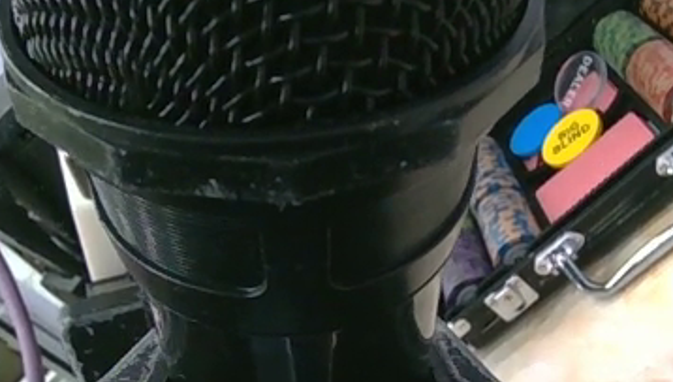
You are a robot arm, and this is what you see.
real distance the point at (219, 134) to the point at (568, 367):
457 millimetres
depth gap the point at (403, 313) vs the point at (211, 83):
24 millimetres
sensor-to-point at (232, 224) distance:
78 millimetres
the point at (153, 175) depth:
75 millimetres
